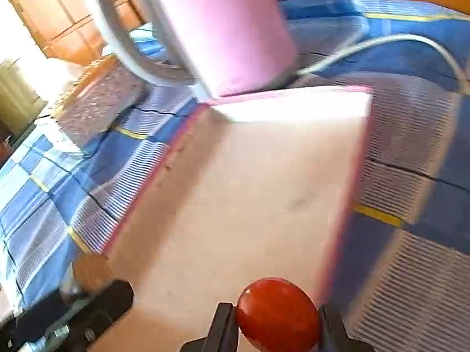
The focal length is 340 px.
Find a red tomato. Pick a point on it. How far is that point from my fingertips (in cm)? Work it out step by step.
Where the fingertips would meet: pixel (279, 313), depth ≈ 12.9 cm
Red tomato: pixel (278, 318), depth ≈ 10.6 cm
Ahead = object depth − fingertip depth = 10.6 − 12.9 = -2.3 cm
Right of the fingertips ≈ 0.0 cm
Down from the fingertips ≈ -0.5 cm
Total distance = √(ahead² + right² + down²) = √((-2.3)² + 0.0² + (-0.5)²) = 2.4 cm
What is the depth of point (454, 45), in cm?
31.8
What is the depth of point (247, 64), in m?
0.339
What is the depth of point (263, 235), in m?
0.249
